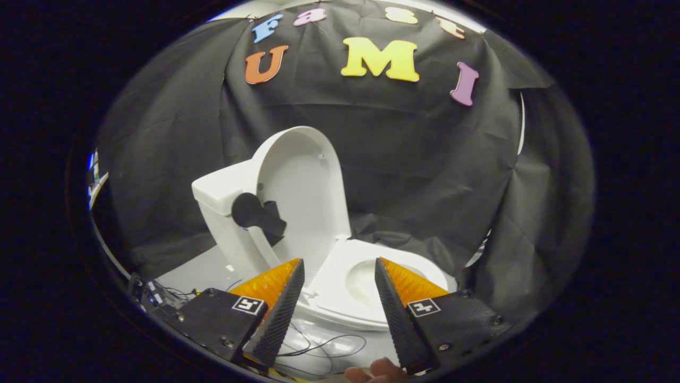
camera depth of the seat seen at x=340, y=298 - 0.363 m.
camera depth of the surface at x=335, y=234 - 0.594 m.
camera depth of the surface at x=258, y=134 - 0.958 m.
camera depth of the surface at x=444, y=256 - 0.996 m.
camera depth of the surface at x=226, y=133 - 0.926 m.
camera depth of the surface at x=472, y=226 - 0.888 m.
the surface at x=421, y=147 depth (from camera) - 0.864 m.
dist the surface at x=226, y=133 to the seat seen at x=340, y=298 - 1.285 m.
